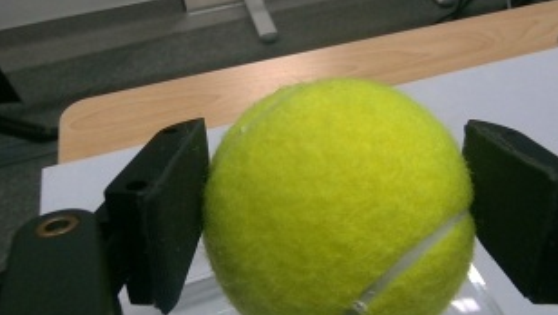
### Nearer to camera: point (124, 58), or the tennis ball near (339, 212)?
the tennis ball near (339, 212)

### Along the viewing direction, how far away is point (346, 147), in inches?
around 2.6 inches

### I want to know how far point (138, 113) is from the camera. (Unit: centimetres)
around 39.2 centimetres

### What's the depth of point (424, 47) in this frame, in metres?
around 0.434 metres

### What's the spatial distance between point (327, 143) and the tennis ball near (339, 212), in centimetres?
around 1.2 centimetres

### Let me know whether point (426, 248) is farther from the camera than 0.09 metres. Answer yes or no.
no

